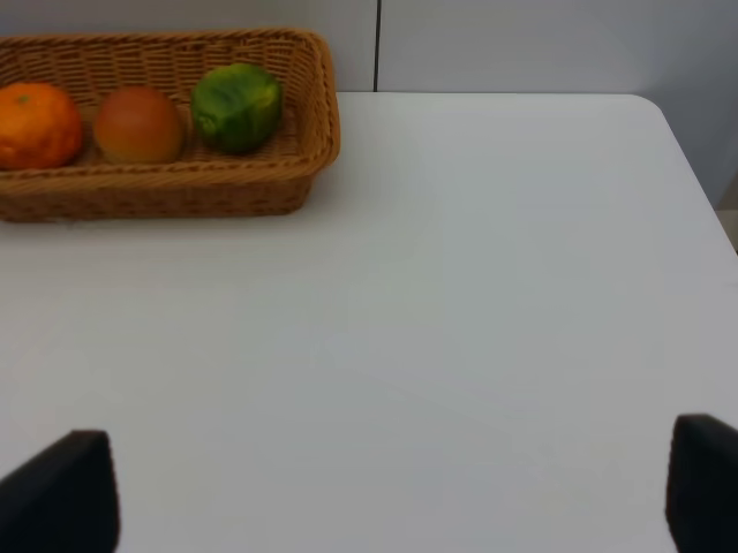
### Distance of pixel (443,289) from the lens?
The depth is 0.489 m.

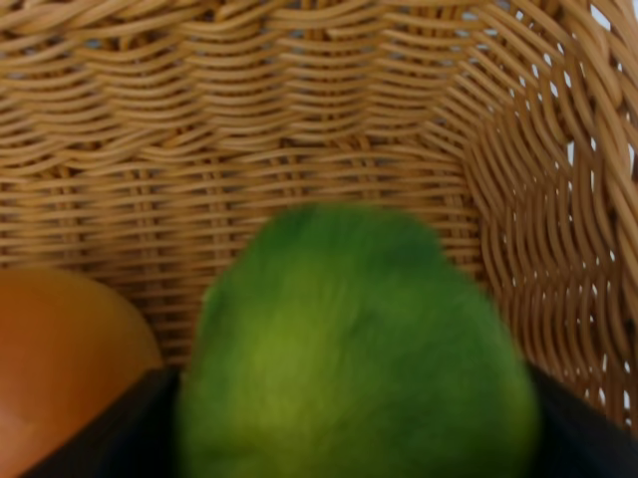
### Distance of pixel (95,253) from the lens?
The depth is 0.210 m.

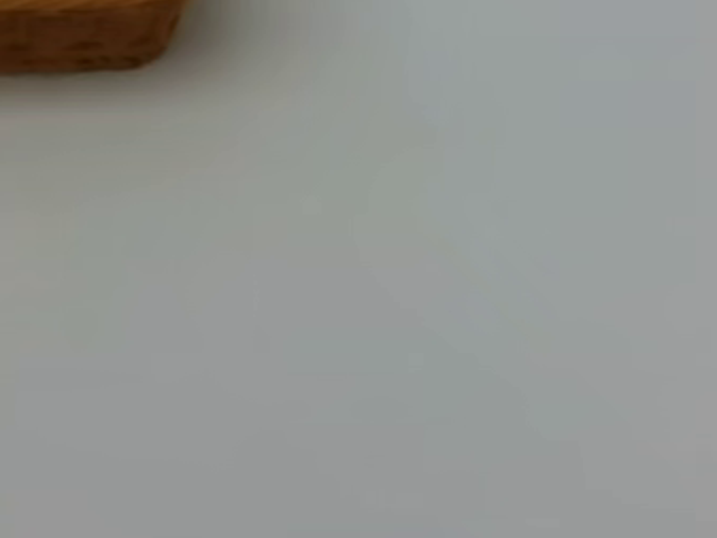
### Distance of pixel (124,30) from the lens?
The depth is 0.499 m.

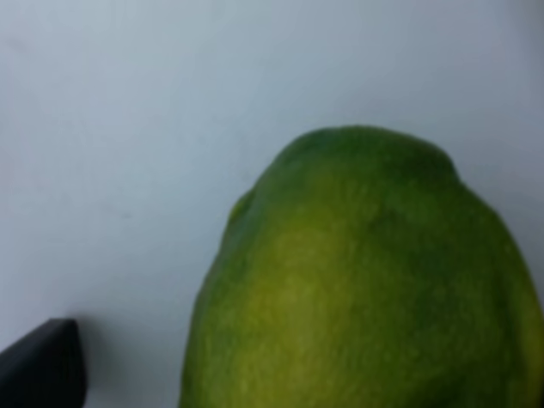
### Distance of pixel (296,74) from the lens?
The depth is 0.120 m.

